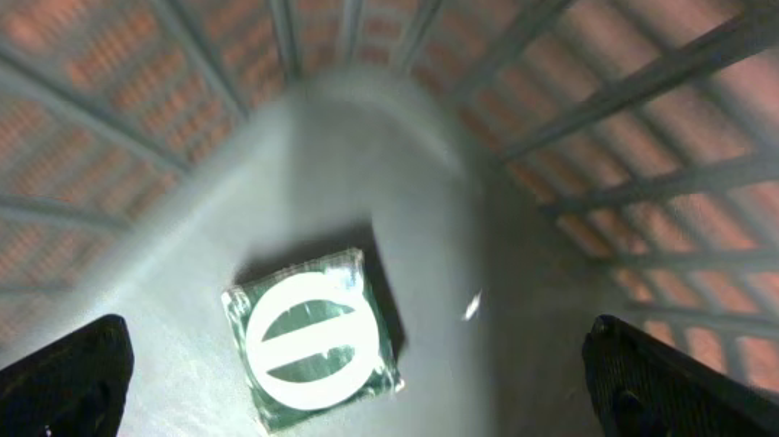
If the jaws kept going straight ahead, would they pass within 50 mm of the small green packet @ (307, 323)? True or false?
False
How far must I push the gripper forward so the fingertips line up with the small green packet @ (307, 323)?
Around 86 mm
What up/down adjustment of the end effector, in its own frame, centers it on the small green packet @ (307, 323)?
76 mm down
